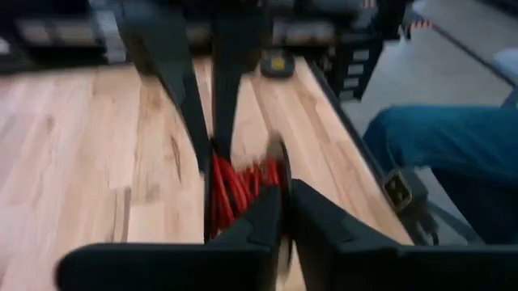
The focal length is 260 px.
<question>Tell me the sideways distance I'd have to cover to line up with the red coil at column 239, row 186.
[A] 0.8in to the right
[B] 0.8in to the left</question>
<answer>[B]</answer>
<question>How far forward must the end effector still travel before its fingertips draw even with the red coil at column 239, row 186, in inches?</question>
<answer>0.4in</answer>
